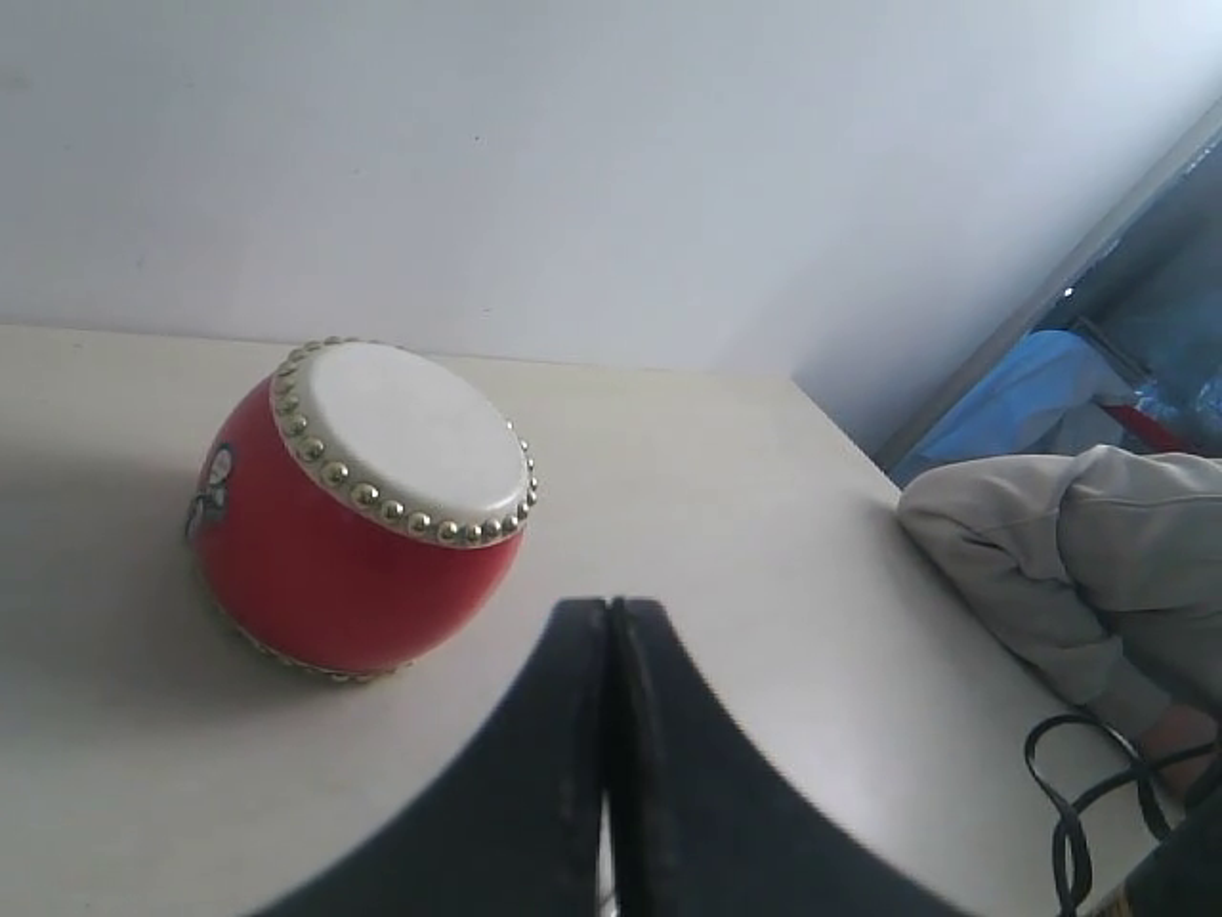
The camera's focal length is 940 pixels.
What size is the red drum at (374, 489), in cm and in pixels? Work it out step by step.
Actual size ~ 14.7 cm
Opposite edges: (238, 626), (474, 390)
Size in pixels = sqrt((474 - 238)**2 + (626 - 390)**2) = 334 px
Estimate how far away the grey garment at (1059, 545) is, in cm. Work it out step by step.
Actual size ~ 21.6 cm
Opposite edges: (1059, 457), (1059, 692)
Size in pixels = 692 - 457 = 235 px
Depth = focal length * actual size / size in pixels = 940 * 21.6 / 235 = 86.4 cm
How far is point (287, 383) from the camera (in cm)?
38.6
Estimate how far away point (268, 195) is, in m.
0.506
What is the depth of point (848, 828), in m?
0.549
